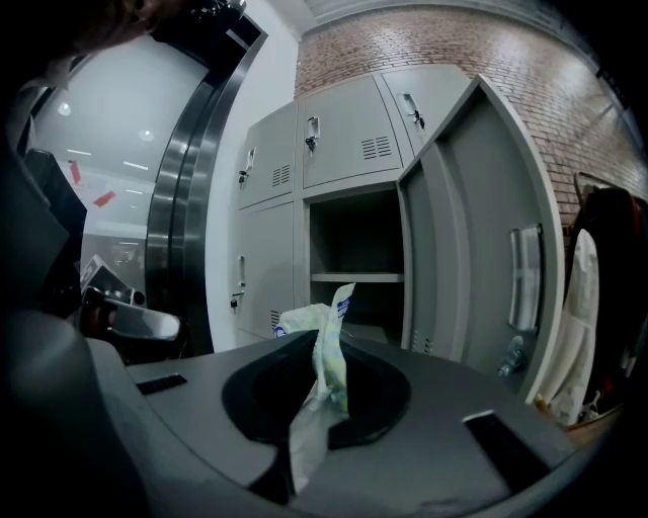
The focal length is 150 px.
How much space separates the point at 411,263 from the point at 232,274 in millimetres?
585

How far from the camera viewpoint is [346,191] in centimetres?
36.2

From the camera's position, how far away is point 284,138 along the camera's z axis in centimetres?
45.3

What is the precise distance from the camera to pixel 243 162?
0.547m

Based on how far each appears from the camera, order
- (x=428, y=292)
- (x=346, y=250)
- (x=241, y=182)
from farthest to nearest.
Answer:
(x=346, y=250) → (x=241, y=182) → (x=428, y=292)

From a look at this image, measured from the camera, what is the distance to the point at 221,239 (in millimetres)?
532

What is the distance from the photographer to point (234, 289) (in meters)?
0.527

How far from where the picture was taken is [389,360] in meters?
0.061

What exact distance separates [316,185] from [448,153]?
1.014 feet

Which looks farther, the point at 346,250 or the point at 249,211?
the point at 346,250

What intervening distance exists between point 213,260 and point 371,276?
545 millimetres

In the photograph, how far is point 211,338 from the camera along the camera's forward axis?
1.455 ft

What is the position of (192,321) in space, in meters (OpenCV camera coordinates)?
(-0.429, 0.210, 0.395)

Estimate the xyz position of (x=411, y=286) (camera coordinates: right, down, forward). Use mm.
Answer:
(183, 60, 287)

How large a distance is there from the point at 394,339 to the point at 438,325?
29.2 cm

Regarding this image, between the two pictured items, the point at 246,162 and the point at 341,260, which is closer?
the point at 246,162

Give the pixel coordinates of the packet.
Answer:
(307, 321)

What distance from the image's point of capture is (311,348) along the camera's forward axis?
0.102 metres
